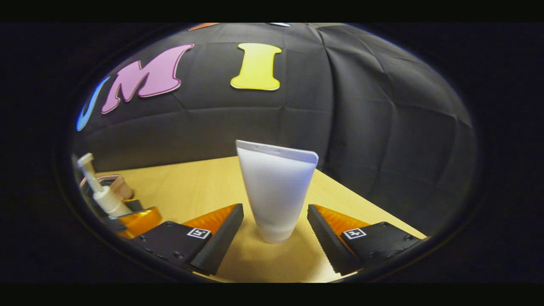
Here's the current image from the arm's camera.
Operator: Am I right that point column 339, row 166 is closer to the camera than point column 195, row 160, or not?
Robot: Nope.
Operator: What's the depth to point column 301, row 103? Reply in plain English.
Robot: The estimated depth of point column 301, row 103 from the camera is 20.4 inches.
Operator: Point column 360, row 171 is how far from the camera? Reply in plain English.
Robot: Point column 360, row 171 lies at roughly 22.7 inches from the camera.
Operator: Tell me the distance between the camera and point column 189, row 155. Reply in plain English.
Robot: The scene depth at point column 189, row 155 is 16.8 inches.
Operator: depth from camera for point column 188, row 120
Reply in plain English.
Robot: In camera coordinates, point column 188, row 120 has a depth of 14.4 inches.
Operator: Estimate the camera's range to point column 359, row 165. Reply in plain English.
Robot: In this image, the depth of point column 359, row 165 is roughly 22.7 inches.
